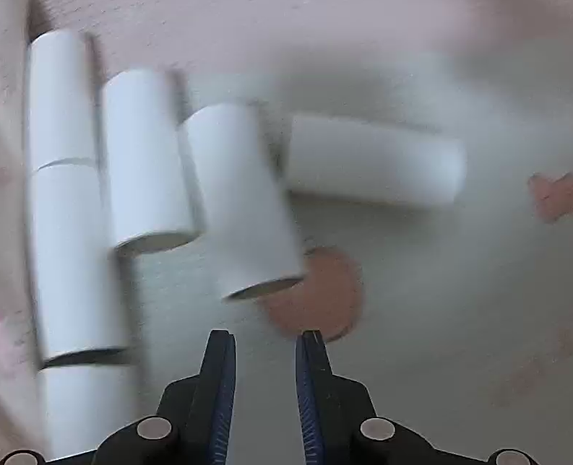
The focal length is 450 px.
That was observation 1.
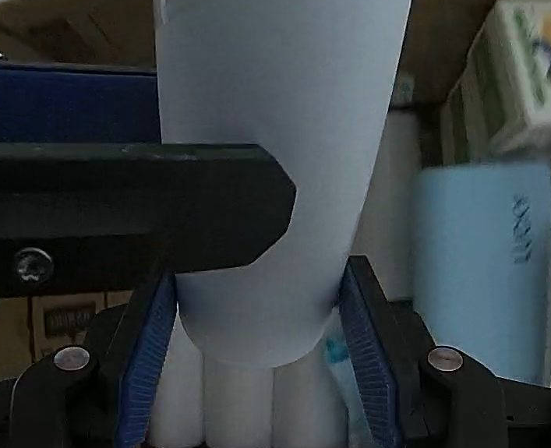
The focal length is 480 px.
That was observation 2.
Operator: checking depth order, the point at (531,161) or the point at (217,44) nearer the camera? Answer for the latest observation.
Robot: point at (217,44)
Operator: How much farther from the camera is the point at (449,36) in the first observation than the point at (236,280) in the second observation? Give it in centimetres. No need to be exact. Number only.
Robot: 22
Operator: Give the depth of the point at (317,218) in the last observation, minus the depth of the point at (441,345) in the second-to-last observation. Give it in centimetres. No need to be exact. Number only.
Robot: -16
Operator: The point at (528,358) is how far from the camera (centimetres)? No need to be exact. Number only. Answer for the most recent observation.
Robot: 15
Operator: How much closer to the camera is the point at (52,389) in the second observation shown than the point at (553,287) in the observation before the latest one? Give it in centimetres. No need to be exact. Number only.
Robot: 20
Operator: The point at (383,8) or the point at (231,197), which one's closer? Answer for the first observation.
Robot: point at (231,197)
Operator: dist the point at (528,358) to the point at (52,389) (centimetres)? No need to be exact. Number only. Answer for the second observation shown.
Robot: 16
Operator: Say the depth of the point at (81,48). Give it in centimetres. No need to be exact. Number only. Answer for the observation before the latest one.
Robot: 24
